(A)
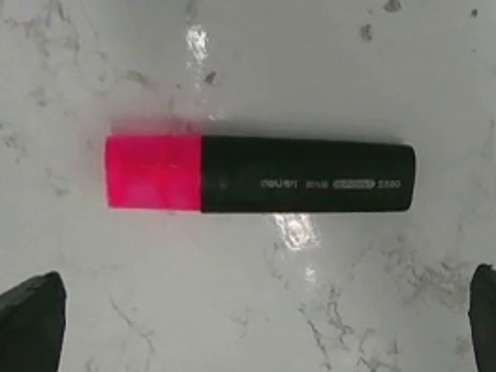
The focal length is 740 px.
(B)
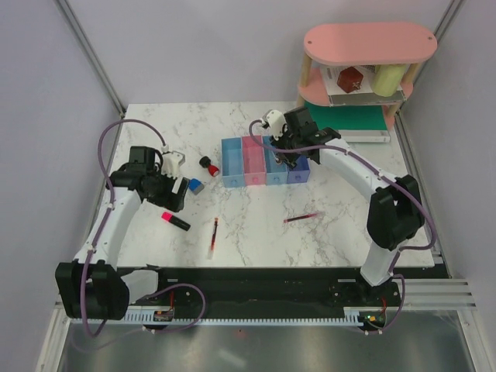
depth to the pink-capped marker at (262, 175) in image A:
25 centimetres
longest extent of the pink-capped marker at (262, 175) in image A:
10 centimetres
